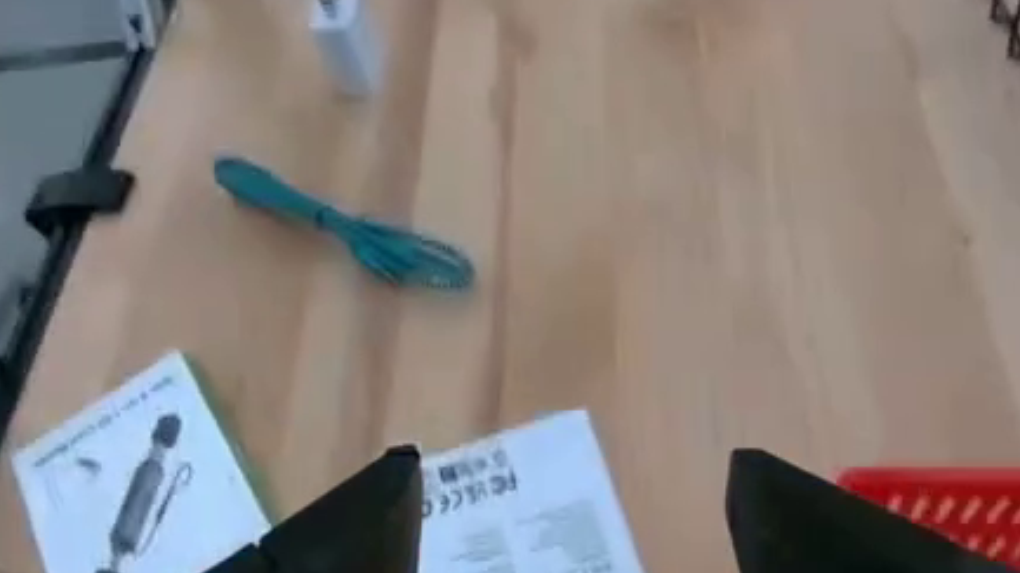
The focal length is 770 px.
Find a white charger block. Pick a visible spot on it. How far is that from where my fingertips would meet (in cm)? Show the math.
Where the fingertips would meet: pixel (574, 481), depth ≈ 10.9 cm
White charger block: pixel (342, 27), depth ≈ 38.3 cm
Ahead = object depth - fingertip depth = 38.3 - 10.9 = 27.4 cm
Right of the fingertips ≈ -9.0 cm
Down from the fingertips ≈ -18.1 cm
Straight-line distance = √(ahead² + right² + down²) = √(27.4² + (-9.0)² + (-18.1)²) = 34.0 cm
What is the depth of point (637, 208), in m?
0.344
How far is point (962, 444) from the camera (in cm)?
26.6
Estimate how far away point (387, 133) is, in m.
0.397
